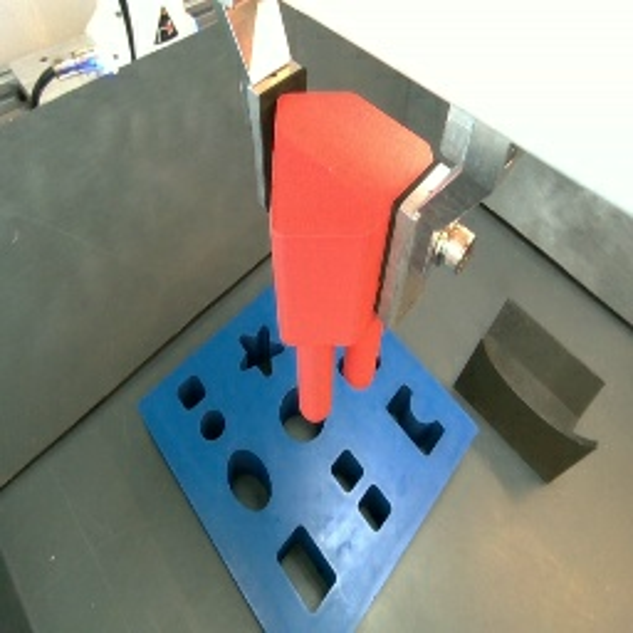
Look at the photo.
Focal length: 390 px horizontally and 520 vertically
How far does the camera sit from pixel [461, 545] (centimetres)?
Around 37.0 centimetres

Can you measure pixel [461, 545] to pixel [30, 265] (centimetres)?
Around 42.1 centimetres

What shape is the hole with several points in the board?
A star

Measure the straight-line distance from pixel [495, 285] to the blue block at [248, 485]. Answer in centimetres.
Around 37.8 centimetres

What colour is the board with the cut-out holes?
Blue

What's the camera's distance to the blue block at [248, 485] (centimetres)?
Around 37.6 centimetres

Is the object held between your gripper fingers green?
No, it's red.

